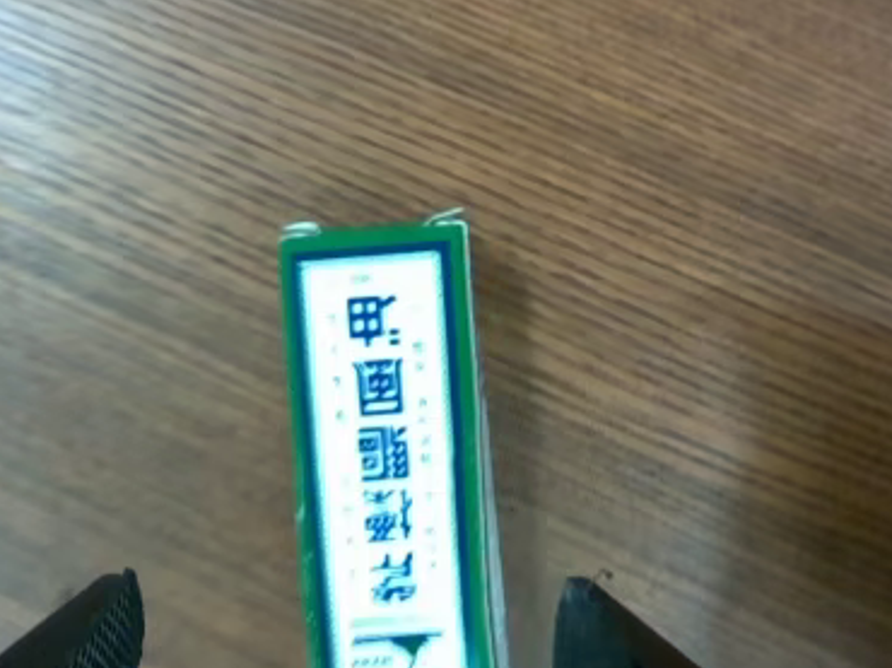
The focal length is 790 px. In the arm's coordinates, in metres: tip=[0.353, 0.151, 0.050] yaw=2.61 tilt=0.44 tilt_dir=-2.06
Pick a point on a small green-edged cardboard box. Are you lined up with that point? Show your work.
Small green-edged cardboard box: pixel (391, 495)
Going straight down, the gripper lands at: (350, 541)
Offset right in the picture ≈ 0.007 m
Offset up in the picture ≈ 0.008 m
Picture right, in the arm's axes = (cos(yaw), sin(yaw)) = (cos(2.61), sin(2.61)) = (-0.862, 0.507)
Picture up, in the arm's axes = (-sin(yaw), cos(yaw)) = (-0.507, -0.862)
Move = offset right × picture right + offset up × picture up = 0.007 × (-0.862, 0.507) + 0.008 × (-0.507, -0.862) = (-0.010, -0.003) m
New position = tip + move = (0.353, 0.151) + (-0.010, -0.003) = (0.343, 0.148) m
Length of the move = √((-0.010)² + (-0.003)²) = 0.010 m
Lined up (within 0.02 m)? 0.010 < 0.02, so yes
